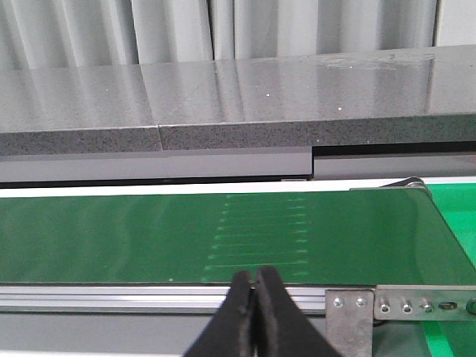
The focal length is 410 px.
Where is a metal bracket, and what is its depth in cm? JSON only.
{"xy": [348, 306], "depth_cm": 29.1}
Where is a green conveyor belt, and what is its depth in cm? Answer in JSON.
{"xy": [474, 355], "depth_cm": 30.8}
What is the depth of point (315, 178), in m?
0.617
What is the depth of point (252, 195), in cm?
42.3
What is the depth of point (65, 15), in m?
1.159
